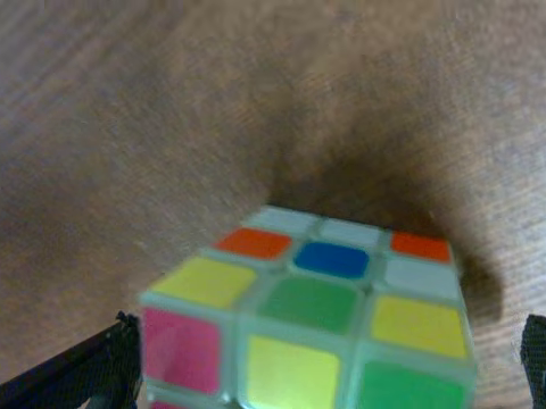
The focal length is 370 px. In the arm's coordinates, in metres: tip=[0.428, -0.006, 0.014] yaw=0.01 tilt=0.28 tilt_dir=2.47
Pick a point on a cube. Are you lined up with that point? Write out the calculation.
Cube: pixel (317, 318)
Spot straight below the gripper: (341, 294)
Gap right in the picture ≈ 0.005 m (as if seen from straight overhead; perspective puts the point's pixel left of the landing spot)
Gap up in the picture ≈ 0.023 m (as if seen from straight overhead; perspective puts the point's pixel below the landing spot)
Picture right, in the arm's axes = (cos(yaw), sin(yaw)) = (cos(0.01), sin(0.01)) = (1.000, 0.010)
Picture up, in the arm's axes = (-sin(yaw), cos(yaw)) = (-0.010, 1.000)
Move = gap right × picture right + gap up × picture up = 0.005 × (1.000, 0.010) + 0.023 × (-0.010, 1.000) = (0.005, 0.023) m
Goal = tip + move = (0.428, -0.006) + (0.005, 0.023) = (0.433, 0.017) m
Distance to move = √(0.005² + 0.023²) = 0.024 m
Lined up (within 0.02 m)? 0.024 ≥ 0.02, so no
